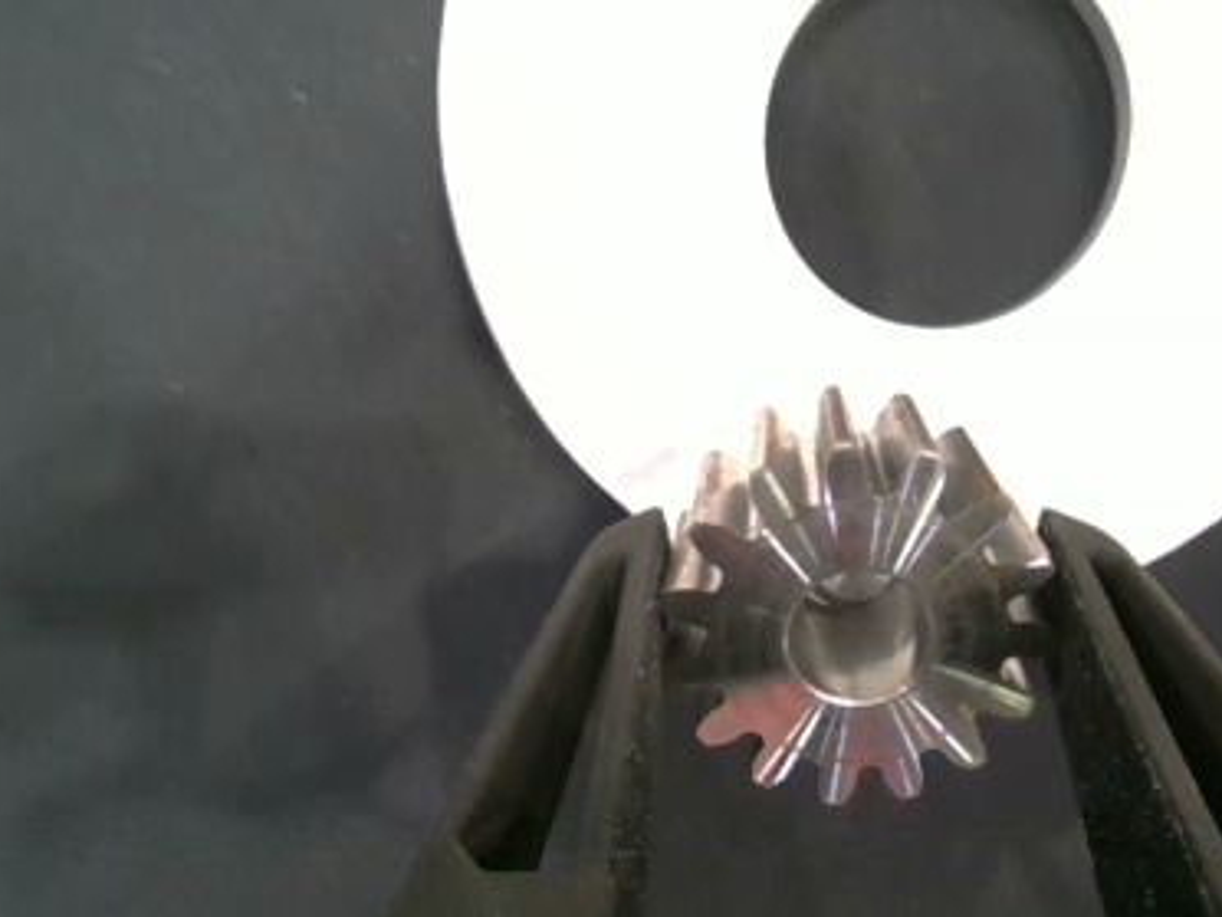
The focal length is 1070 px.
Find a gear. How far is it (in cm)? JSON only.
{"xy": [855, 557], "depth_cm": 11.0}
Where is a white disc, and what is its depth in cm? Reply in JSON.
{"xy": [1141, 392], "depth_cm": 15.3}
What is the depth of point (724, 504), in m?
0.12
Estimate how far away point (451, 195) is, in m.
0.14
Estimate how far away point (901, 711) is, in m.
0.11
